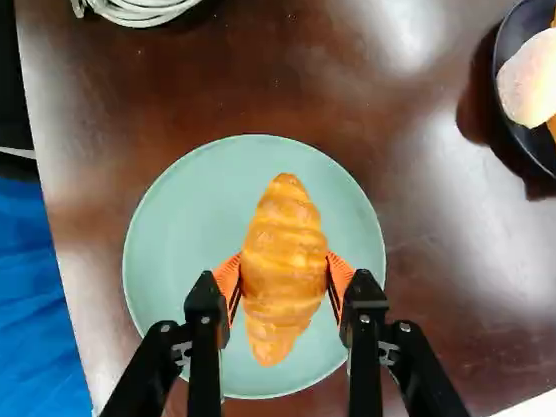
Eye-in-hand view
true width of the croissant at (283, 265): 57 millimetres
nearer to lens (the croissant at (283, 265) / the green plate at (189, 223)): The croissant
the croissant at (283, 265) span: 133 millimetres
